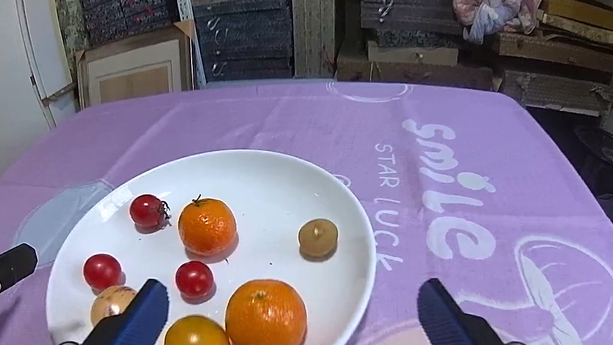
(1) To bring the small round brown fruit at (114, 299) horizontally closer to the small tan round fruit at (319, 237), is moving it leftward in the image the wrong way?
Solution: yes
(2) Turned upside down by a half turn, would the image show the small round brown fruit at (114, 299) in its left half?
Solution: no
